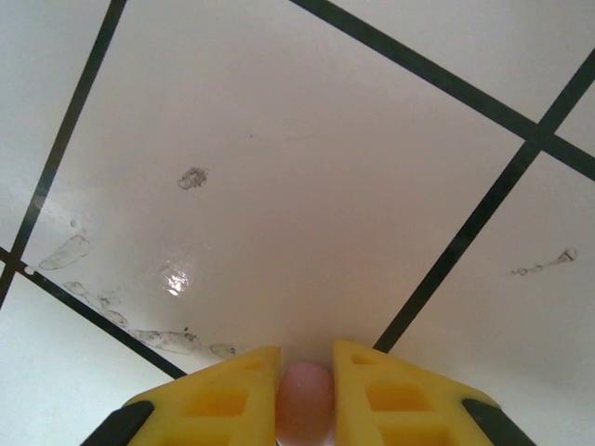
Measured from the camera, the surface at (279, 153) is 3.4 in away.
From where the picture was taken, the surface at (201, 274) is about 3.8 in away.
As the crow flies, the surface at (62, 388) to the surface at (68, 19) is 4.1 in.
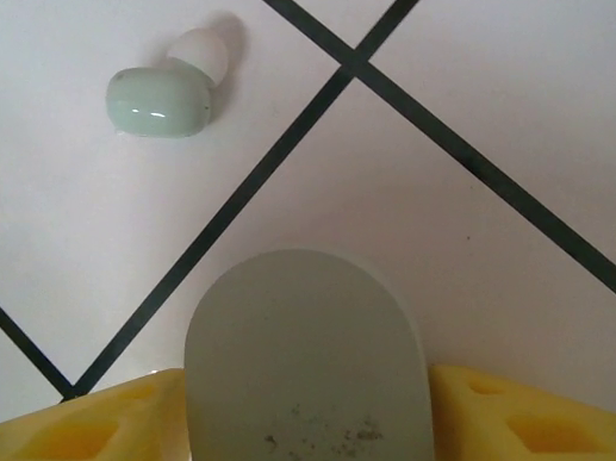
Measured from the camera, the surface at (47, 224) is 4.4 in away.
From where the picture was taken, the surface at (98, 276) is about 4.3 in away.
As the crow flies, the surface at (126, 259) to the surface at (98, 276) is 0.3 in.
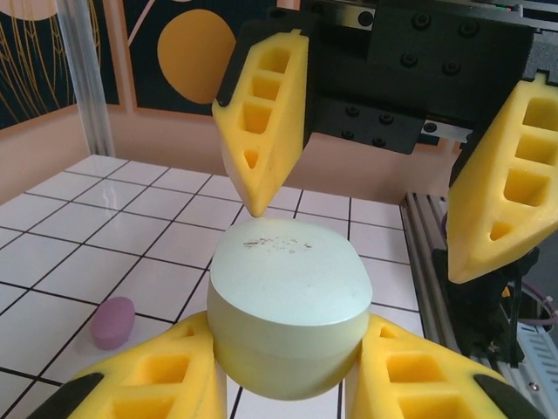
Measured from the camera, the surface at (63, 271) is 18.4 in away.
From where the picture was taken, the surface at (69, 259) is about 19.3 in away.
As the crow flies, the surface at (298, 90) to the surface at (21, 295) is 18.6 in.
